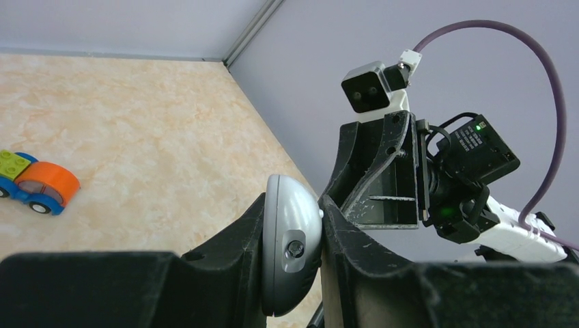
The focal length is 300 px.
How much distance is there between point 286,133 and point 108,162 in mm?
563

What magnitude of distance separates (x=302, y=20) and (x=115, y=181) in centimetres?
65.4

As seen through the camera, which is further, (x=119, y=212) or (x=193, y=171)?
(x=193, y=171)

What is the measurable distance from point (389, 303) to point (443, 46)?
804 millimetres

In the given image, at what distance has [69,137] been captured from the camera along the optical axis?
1.571 feet

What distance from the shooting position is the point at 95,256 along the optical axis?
3.3 centimetres

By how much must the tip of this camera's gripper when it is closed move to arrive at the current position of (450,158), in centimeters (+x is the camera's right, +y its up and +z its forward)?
(16.2, 2.5, 15.5)

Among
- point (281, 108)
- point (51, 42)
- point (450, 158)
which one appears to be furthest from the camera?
point (281, 108)

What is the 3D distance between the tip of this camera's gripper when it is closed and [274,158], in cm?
70.3

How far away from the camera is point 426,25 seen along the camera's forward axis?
0.711m

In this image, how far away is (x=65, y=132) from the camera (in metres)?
0.479

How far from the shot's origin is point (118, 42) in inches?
25.12

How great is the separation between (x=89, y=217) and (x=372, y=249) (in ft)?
1.593

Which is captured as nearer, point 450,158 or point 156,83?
point 450,158

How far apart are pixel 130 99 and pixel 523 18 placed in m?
0.850

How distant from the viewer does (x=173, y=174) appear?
0.583 meters

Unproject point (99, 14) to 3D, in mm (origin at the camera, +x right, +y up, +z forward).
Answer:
(-369, 283, 551)

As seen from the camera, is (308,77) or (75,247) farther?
(308,77)

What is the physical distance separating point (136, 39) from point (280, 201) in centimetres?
72.9

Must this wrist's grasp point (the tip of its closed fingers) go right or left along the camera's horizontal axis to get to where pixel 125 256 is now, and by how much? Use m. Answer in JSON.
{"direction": "left", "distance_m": 0.019}

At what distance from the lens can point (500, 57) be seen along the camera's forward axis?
661mm

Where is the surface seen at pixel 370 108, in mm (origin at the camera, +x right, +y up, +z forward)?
(78, 57, 304)

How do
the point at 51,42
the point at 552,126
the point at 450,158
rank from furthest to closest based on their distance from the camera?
the point at 552,126 > the point at 51,42 > the point at 450,158

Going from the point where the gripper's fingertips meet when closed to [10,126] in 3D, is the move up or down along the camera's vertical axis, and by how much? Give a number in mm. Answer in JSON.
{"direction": "up", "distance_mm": 74}

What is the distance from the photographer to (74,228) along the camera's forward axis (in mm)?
416

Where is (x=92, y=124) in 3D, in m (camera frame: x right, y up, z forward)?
(-0.359, 0.071, 0.519)

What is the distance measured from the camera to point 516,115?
67.7 cm
